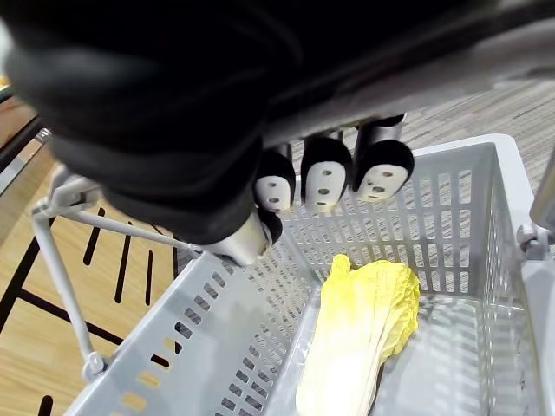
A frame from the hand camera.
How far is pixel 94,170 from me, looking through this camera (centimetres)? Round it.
6 cm

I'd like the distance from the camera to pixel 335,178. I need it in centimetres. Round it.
9 cm

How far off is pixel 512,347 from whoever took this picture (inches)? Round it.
5 in

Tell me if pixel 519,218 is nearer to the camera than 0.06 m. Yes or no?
no

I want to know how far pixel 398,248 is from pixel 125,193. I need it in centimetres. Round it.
29 cm

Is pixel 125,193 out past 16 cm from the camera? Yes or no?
no

